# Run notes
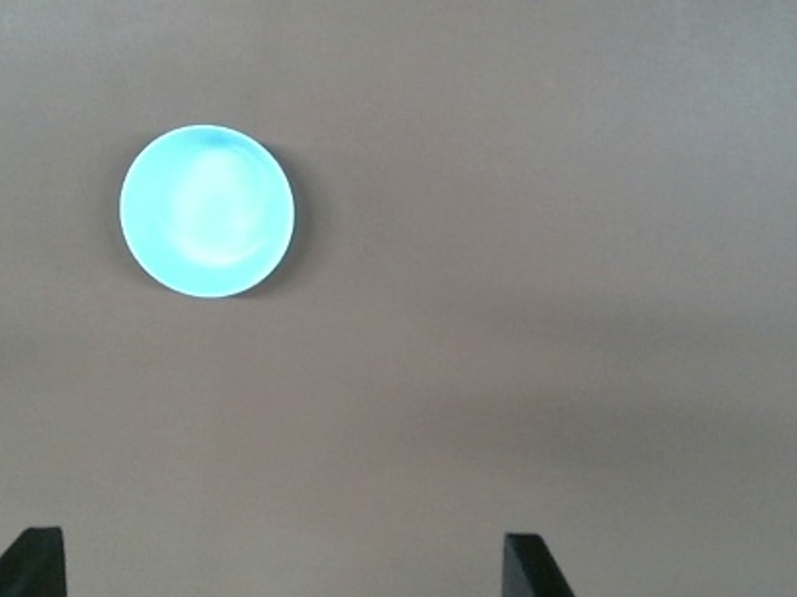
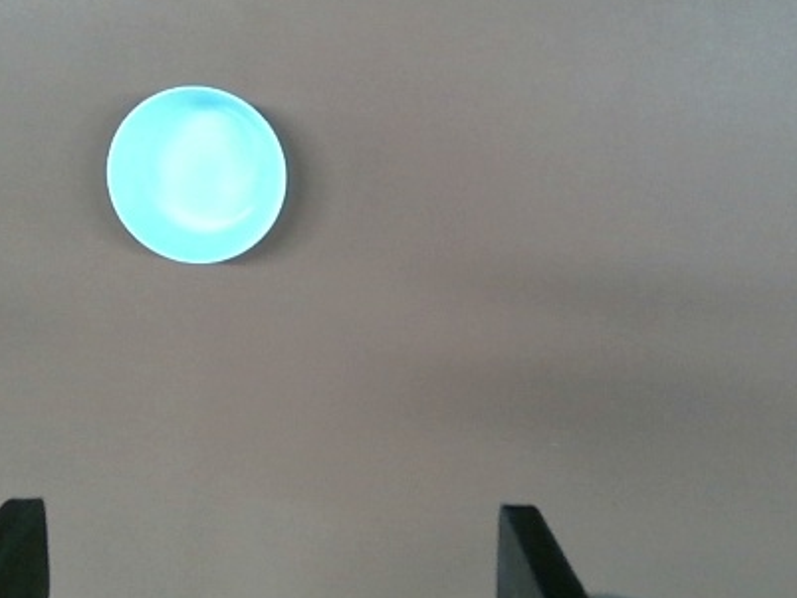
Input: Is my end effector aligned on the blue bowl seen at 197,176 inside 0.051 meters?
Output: No
